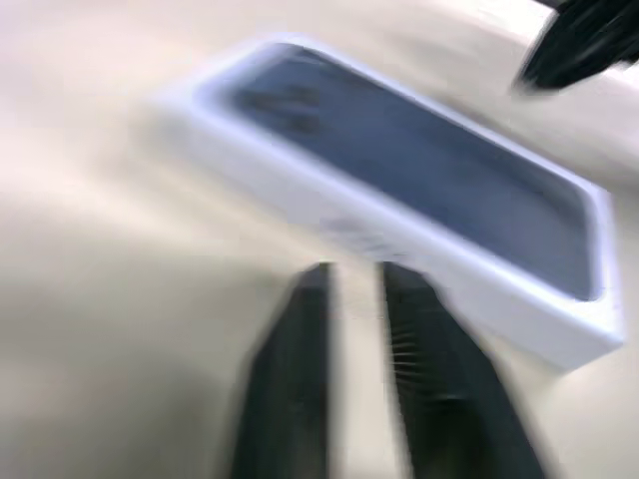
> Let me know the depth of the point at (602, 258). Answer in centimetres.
14.6 centimeters
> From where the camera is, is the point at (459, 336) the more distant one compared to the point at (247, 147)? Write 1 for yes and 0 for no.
0
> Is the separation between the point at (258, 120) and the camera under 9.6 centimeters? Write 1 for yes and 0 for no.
0
